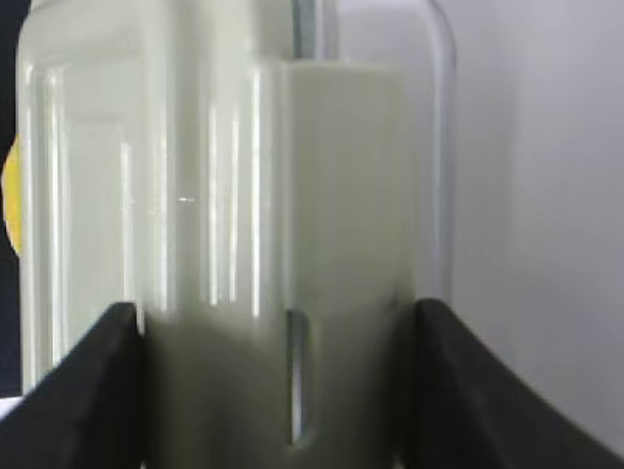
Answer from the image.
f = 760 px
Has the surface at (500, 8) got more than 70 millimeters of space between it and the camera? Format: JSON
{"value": true}
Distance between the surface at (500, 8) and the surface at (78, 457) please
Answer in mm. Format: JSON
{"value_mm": 120}
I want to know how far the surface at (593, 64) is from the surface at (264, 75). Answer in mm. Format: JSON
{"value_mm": 75}
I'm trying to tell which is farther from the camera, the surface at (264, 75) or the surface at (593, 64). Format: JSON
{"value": "surface at (593, 64)"}
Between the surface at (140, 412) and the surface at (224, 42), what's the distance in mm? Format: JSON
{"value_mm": 52}
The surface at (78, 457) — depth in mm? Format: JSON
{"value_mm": 80}
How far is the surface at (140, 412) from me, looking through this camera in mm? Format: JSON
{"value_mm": 108}
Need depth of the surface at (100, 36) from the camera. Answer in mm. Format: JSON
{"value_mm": 126}
